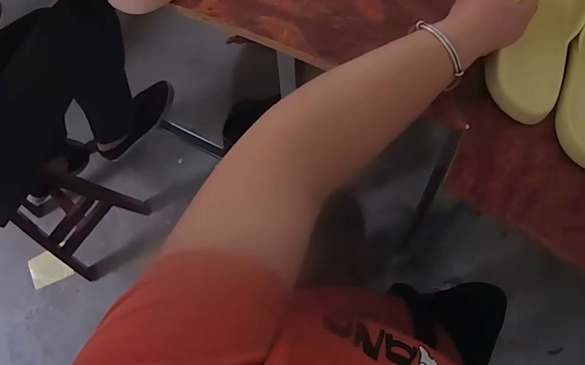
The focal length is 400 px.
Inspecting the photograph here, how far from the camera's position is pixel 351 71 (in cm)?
26.0

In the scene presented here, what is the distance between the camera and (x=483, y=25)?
284mm

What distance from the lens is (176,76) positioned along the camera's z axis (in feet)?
3.704

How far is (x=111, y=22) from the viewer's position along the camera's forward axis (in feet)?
2.105

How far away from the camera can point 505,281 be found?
1.007 metres

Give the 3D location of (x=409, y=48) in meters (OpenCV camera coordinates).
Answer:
(0.083, -0.093, 0.263)

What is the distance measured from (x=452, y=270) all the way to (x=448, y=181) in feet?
2.600

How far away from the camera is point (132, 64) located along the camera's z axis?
1.168 m

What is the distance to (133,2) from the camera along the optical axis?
0.347 metres

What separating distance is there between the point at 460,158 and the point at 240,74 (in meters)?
1.072

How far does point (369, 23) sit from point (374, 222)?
719 millimetres

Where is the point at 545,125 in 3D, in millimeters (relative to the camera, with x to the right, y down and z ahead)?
(232, -51, 311)

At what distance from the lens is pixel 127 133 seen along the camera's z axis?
902 mm

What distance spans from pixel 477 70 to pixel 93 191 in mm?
903

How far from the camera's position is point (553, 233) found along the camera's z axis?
0.950 ft

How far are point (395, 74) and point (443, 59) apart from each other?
0.046 m

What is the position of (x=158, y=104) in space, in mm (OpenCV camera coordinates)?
(-328, -193, 935)
